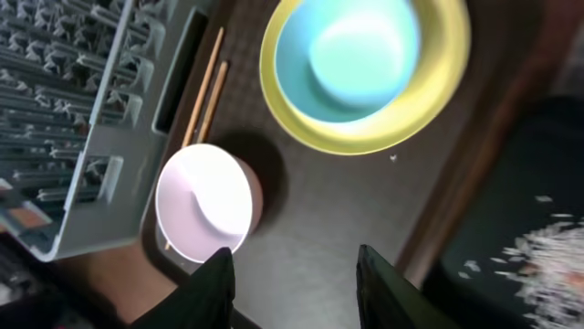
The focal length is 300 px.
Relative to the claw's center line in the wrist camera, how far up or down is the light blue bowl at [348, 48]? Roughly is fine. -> up 5 cm
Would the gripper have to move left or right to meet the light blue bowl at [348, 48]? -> right
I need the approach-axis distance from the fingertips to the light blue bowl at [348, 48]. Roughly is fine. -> 23 cm
